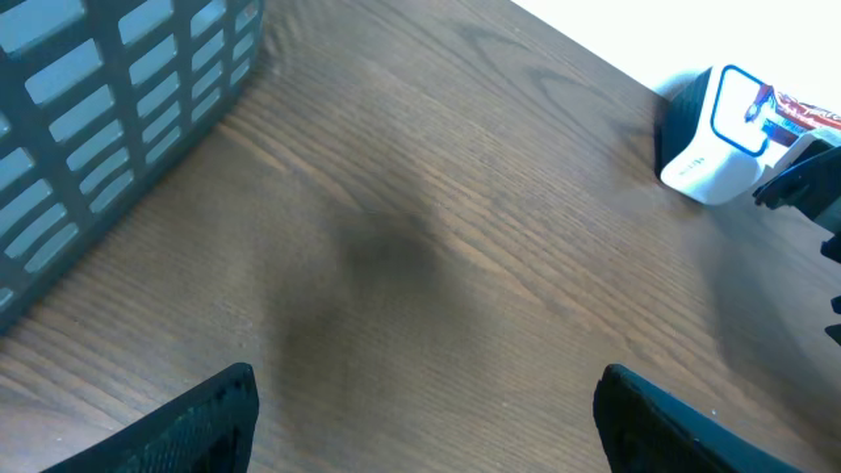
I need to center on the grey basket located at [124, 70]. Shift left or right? left
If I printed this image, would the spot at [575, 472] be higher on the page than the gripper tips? no
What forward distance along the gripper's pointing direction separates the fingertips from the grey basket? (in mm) about 101 millimeters
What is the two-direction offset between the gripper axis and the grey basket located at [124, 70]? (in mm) 113 millimeters to the left, 58 millimeters up
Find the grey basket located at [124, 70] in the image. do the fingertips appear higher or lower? lower
